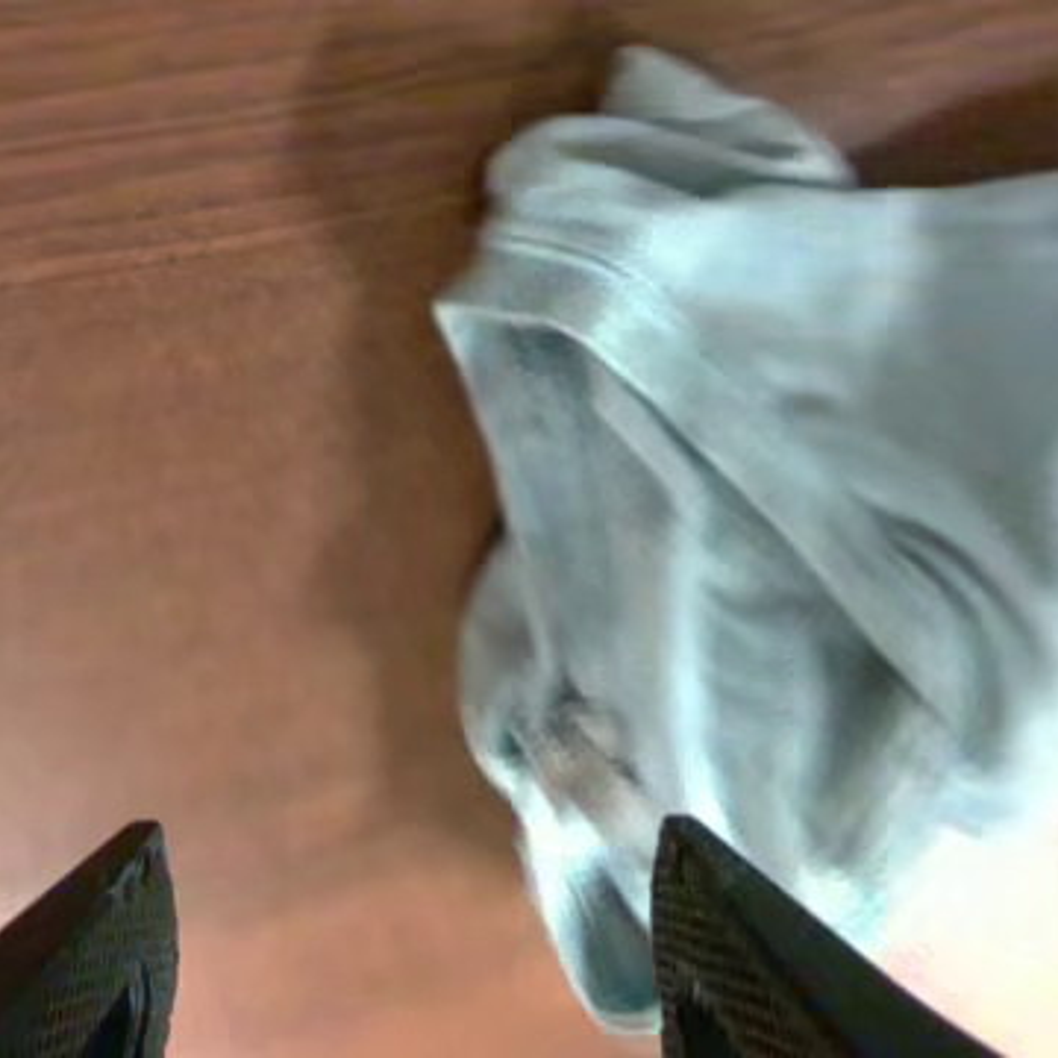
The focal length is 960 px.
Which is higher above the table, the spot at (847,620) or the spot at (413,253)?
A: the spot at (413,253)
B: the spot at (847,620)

B: the spot at (847,620)

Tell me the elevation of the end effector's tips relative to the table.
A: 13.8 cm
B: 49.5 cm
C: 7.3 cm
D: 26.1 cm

A: 13.8 cm

